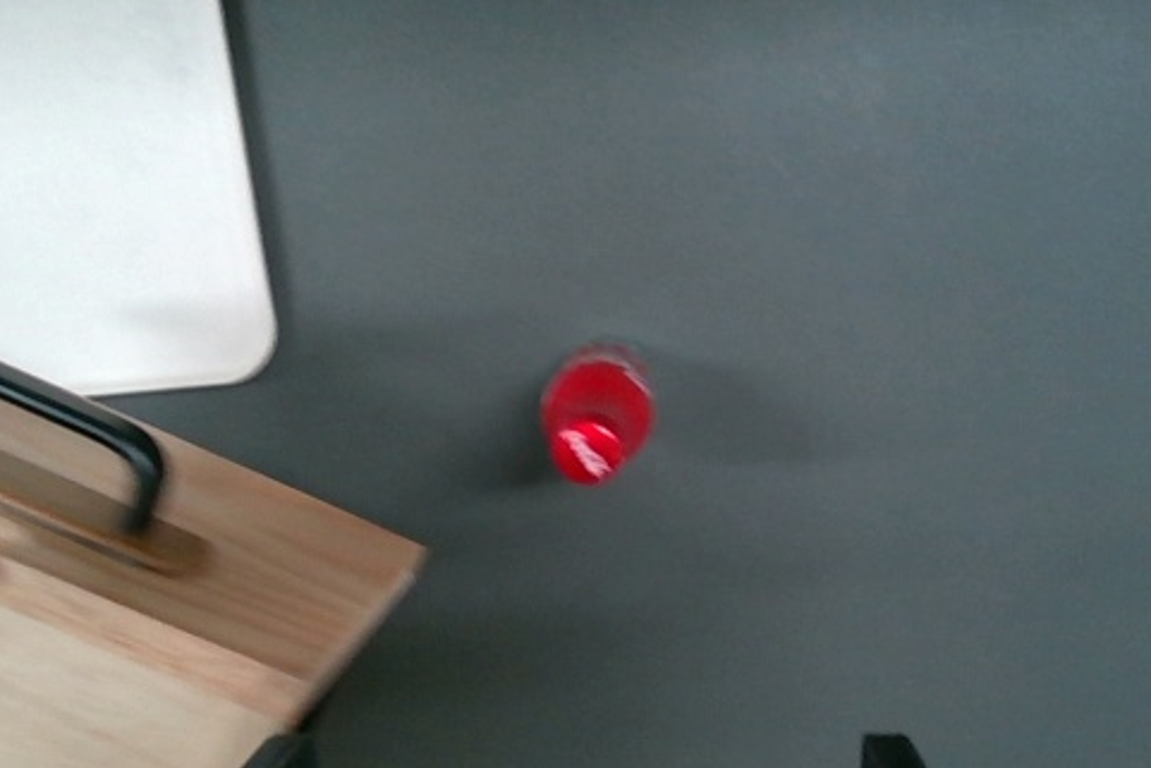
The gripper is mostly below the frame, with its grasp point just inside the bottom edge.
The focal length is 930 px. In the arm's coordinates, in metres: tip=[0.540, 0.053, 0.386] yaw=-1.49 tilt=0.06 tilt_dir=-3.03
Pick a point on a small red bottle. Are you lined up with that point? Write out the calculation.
Small red bottle: pixel (594, 417)
Where the gripper would land: (618, 436)
Error right in the image ≈ -0.010 m
Error up in the image ≈ 0.008 m
Image right, in the arm's axes = (cos(yaw), sin(yaw)) = (cos(-1.49), sin(-1.49)) = (0.081, -0.997)
Image up, in the arm's axes = (-sin(yaw), cos(yaw)) = (0.997, 0.081)
Move = error right × image right + error up × image up = -0.010 × (0.081, -0.997) + 0.008 × (0.997, 0.081) = (0.007, 0.011) m
Target = tip + move = (0.540, 0.053) + (0.007, 0.011) = (0.547, 0.064) m
Distance to move = √(0.007² + 0.011²) = 0.013 m
Lined up (within 0.02 m)? 0.013 < 0.02, so yes
